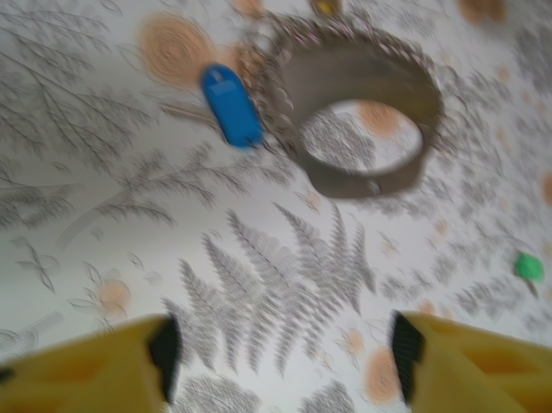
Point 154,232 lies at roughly 17.1 centimeters from the camera.
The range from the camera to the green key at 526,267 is 32.6 centimeters.
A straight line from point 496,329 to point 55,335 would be 34.5 centimeters long.
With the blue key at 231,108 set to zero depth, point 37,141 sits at -3.9 centimeters.
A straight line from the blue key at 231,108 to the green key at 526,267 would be 32.3 centimeters long.
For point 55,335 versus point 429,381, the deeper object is point 55,335.
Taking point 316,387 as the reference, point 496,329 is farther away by 9.5 centimeters.
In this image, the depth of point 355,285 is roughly 23.1 centimeters.
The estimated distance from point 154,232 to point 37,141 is 6.6 centimeters.
